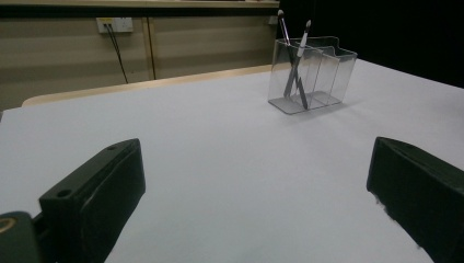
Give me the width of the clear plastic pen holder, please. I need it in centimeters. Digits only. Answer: 13.2
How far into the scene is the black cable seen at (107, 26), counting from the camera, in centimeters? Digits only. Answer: 121.4
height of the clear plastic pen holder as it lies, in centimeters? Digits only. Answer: 9.6
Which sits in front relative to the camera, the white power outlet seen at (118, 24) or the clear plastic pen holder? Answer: clear plastic pen holder
